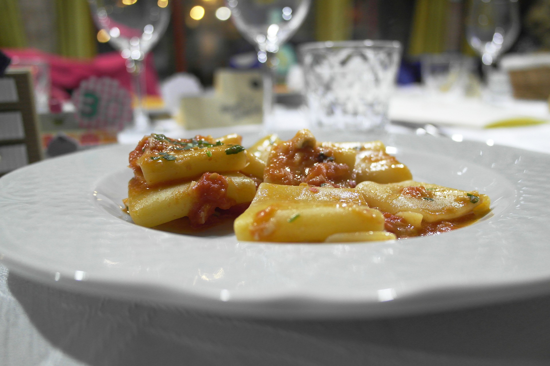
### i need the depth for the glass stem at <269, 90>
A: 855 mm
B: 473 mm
B

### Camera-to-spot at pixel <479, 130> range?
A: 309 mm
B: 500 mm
B

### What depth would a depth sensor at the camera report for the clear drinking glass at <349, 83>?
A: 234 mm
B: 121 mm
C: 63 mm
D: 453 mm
D

